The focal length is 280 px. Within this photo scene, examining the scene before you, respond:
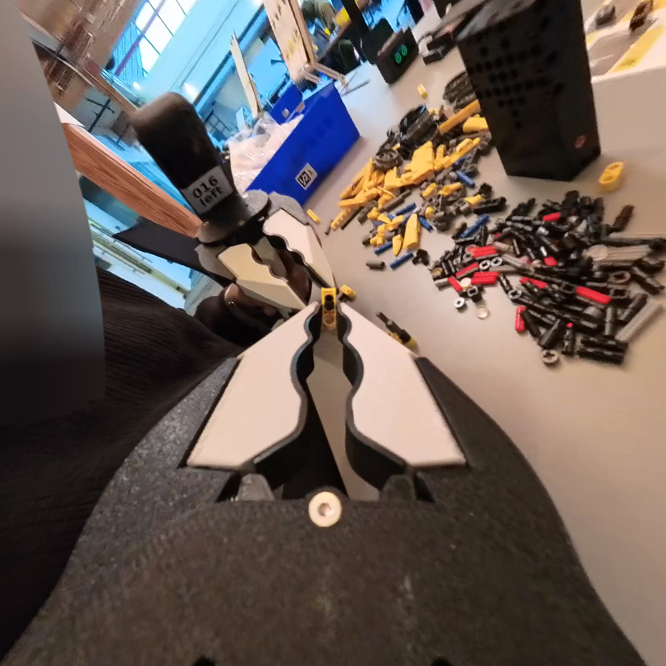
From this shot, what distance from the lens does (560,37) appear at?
14.1 cm

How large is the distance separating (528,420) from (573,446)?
0.019 m

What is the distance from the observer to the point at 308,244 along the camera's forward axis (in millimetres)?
200

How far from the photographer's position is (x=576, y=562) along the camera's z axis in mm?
49

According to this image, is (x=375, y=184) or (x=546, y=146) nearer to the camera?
(x=546, y=146)

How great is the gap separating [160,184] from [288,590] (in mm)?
5840

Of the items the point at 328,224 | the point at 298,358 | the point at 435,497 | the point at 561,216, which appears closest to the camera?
the point at 435,497

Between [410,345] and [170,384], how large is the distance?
22.5 centimetres

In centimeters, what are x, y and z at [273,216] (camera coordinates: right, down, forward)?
(-4.9, -9.7, 23.4)

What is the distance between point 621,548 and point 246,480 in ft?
0.451

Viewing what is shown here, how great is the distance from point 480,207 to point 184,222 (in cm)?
201.3

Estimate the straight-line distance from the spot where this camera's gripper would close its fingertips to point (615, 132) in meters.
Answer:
0.226

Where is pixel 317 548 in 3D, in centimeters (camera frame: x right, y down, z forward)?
(-0.3, 3.6, 4.7)

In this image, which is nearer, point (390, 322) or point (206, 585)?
point (206, 585)

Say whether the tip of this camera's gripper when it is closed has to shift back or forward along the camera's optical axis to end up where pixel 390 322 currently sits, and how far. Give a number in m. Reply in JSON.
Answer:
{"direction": "forward", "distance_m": 0.059}

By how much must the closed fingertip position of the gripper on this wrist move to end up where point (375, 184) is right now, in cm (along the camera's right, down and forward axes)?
(5.9, -18.9, 23.1)

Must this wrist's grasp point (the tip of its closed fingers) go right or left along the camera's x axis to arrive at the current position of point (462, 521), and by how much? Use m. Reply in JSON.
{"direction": "right", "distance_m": 0.024}

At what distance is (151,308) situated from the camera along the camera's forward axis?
32.3 cm

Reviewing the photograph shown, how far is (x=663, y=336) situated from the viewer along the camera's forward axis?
4.79 inches

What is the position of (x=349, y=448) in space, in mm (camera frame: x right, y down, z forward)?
(5, 32, 78)

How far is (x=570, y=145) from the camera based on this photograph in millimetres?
176

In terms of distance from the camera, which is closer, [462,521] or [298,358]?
[462,521]

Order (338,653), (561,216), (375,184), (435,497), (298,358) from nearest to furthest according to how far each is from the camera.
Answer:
(338,653), (435,497), (298,358), (561,216), (375,184)

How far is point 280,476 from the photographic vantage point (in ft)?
0.232

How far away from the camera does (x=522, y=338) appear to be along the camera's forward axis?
161 millimetres

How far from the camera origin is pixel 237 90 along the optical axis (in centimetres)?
499.1

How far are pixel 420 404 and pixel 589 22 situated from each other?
0.422 metres
